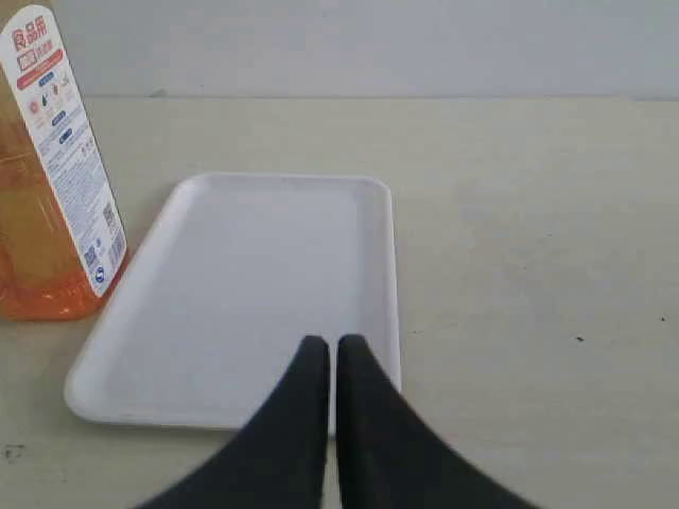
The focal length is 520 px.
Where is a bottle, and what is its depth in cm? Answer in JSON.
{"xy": [62, 233], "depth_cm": 32.2}
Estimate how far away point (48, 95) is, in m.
0.300
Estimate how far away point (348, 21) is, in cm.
59.9
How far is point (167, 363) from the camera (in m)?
0.324
